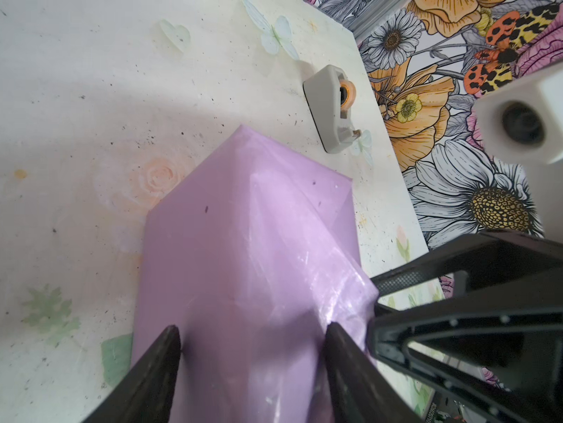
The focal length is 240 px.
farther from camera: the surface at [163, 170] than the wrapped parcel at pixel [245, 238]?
yes
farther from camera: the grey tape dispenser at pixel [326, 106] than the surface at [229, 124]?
yes
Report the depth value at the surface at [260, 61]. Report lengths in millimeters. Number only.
328
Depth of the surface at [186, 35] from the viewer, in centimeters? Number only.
24.8
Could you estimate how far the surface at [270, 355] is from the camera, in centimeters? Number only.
7.7
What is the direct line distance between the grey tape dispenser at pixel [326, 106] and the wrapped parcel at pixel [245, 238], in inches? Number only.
13.4
